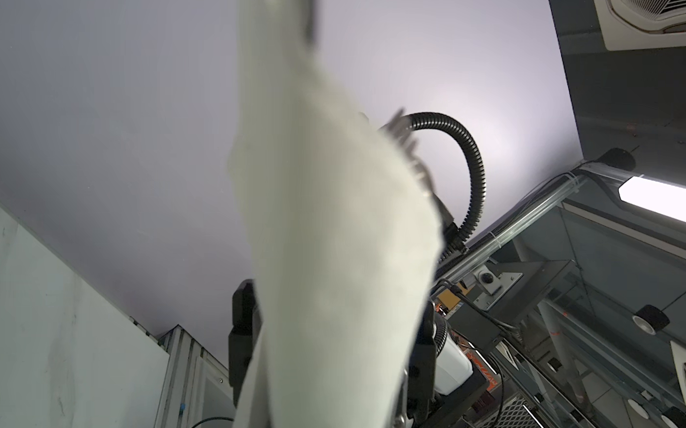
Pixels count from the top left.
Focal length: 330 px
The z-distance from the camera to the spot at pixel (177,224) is 0.583m.
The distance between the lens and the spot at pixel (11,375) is 0.339m.
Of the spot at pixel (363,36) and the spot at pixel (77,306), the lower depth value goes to the spot at pixel (77,306).
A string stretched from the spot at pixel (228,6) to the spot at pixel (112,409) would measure 0.556m.
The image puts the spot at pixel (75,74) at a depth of 0.454m.
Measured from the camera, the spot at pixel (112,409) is 0.429m away.
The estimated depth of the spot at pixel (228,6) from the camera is 0.481m.
